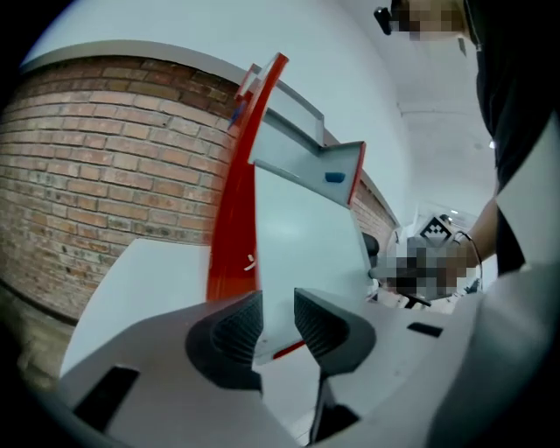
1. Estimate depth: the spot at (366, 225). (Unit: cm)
Around 141.0 cm.
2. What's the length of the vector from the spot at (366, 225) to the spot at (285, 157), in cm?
145.0 cm or so.
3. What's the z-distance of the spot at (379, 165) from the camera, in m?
0.957 m or so.
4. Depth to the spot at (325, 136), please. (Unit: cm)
The depth is 59.4 cm.
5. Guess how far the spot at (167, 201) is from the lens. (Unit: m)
I'd say 0.414 m.
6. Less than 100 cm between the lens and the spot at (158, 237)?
yes
